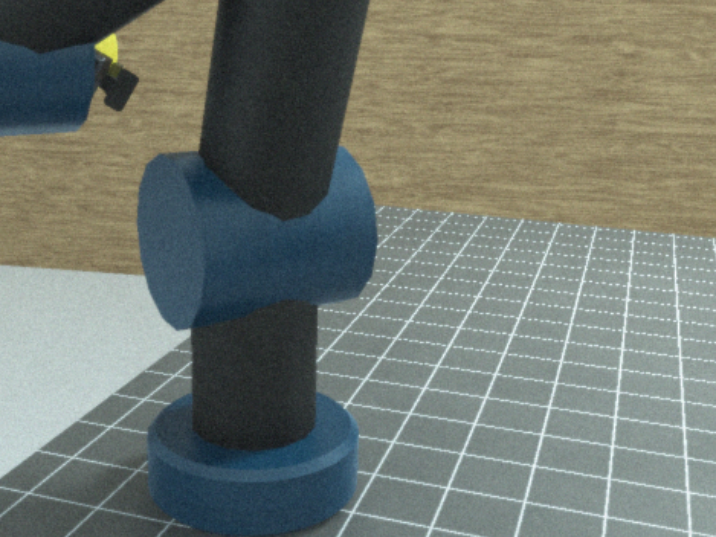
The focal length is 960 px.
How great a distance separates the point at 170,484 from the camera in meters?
0.450

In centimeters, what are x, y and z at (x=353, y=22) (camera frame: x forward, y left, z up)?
(38.1, 0.2, 9.8)

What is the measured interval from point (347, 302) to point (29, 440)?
159.2 cm

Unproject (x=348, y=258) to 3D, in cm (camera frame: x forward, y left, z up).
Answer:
(44.1, 0.4, 0.5)

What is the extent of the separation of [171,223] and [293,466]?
0.407 ft

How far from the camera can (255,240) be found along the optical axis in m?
0.412

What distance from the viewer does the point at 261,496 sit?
438 millimetres

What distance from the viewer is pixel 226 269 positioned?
1.335ft

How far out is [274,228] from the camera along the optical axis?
417 millimetres

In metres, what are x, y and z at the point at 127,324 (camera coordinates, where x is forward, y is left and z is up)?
(2.858, 0.687, -0.166)

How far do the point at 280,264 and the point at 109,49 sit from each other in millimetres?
316

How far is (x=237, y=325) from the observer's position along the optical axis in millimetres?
437

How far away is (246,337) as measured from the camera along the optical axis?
1.439ft

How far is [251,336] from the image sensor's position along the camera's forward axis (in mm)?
438

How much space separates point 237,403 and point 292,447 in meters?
0.035

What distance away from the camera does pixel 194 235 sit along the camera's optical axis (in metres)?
0.405
